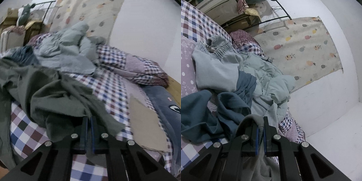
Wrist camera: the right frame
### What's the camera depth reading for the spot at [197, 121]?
110 millimeters

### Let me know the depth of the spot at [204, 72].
160 millimeters

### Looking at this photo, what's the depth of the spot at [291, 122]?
1087 millimeters

